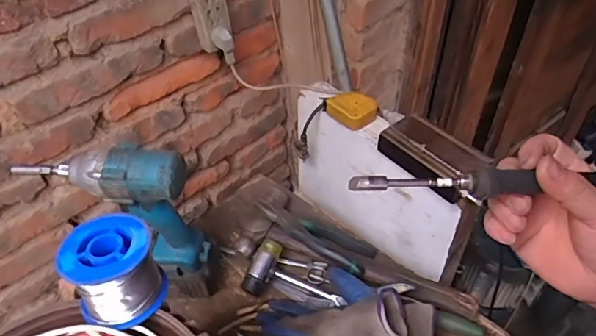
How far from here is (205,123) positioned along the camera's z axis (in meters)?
0.915

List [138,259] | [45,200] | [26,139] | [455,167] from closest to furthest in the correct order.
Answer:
[138,259]
[455,167]
[26,139]
[45,200]

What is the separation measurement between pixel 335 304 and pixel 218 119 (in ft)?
1.552

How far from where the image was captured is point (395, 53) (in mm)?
953

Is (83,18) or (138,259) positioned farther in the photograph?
(83,18)

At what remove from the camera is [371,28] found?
0.837 m

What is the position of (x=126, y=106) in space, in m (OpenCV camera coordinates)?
(-0.280, -0.102, 0.768)

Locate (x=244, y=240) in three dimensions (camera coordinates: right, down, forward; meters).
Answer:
(-0.077, 0.105, 0.684)

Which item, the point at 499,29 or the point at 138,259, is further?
the point at 499,29

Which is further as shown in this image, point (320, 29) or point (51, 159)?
point (320, 29)

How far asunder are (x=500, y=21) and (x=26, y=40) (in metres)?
0.803

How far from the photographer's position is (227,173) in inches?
40.75

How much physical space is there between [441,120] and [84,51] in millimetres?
753

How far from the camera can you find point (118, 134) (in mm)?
793

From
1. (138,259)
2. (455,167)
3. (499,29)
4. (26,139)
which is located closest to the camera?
(138,259)

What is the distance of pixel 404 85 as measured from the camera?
0.981 meters

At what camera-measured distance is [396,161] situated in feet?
2.150

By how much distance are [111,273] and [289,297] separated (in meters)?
0.362

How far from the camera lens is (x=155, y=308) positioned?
14.58 inches

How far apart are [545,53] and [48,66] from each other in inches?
37.90

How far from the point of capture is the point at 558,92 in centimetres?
112.6

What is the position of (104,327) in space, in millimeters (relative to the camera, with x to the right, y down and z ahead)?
(-144, 119, 360)

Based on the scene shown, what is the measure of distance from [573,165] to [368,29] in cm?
57.1
